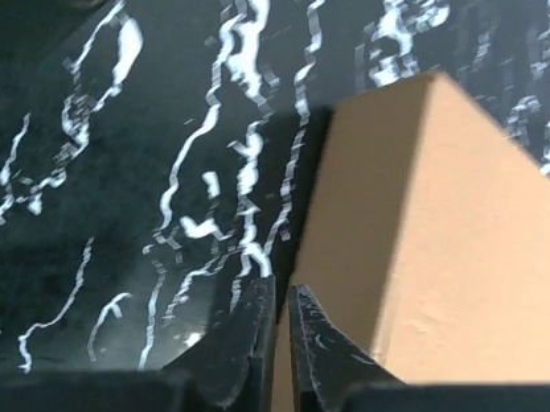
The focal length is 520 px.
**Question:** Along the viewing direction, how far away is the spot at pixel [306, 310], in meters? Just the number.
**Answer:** 0.112

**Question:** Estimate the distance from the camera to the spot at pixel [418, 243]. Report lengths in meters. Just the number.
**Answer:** 0.217

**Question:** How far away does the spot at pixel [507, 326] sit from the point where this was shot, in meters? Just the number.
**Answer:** 0.261

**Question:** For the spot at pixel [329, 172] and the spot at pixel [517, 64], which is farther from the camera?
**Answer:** spot at pixel [517, 64]

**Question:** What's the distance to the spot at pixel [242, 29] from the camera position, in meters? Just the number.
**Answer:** 0.243

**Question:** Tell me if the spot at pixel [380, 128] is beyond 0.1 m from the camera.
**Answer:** yes

